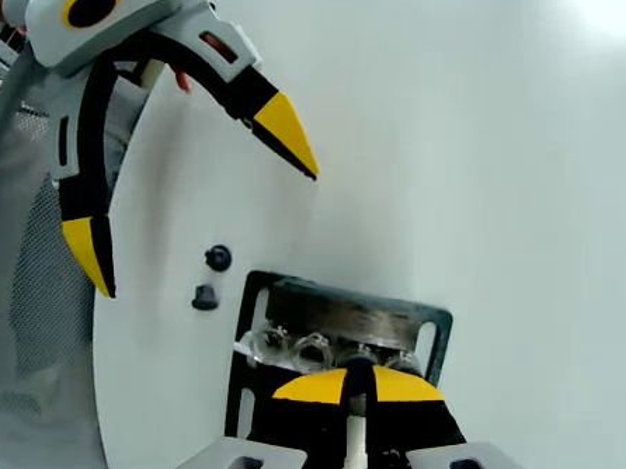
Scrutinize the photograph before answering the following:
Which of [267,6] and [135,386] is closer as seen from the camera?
[135,386]

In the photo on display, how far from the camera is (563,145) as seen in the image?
0.582ft

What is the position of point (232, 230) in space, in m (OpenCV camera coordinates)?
(-0.059, -0.002, 0.211)

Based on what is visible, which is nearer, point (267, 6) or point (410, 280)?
point (410, 280)

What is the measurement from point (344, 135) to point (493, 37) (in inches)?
7.44

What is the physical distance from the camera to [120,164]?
10.43 inches

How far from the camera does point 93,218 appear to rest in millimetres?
130

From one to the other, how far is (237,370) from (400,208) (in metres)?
0.160

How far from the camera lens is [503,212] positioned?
181 mm

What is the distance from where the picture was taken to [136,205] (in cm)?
23.0

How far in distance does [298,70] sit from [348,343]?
21.0cm

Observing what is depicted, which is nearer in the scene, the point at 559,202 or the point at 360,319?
the point at 360,319

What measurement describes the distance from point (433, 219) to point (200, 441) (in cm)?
25.6

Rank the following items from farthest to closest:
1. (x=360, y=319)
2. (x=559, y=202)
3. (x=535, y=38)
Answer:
(x=535, y=38), (x=559, y=202), (x=360, y=319)

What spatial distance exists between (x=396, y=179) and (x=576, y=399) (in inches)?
9.64

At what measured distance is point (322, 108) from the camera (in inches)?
8.41

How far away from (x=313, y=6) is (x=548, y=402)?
1.371 ft

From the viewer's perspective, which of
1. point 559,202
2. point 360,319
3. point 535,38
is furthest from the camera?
point 535,38

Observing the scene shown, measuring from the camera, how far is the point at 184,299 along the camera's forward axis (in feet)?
0.688

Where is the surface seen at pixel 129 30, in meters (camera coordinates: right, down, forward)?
(-0.098, -0.102, 0.104)

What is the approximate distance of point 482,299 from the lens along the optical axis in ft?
0.576

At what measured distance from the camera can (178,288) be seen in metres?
0.212

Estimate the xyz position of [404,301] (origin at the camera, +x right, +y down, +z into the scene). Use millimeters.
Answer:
(59, 44, 183)
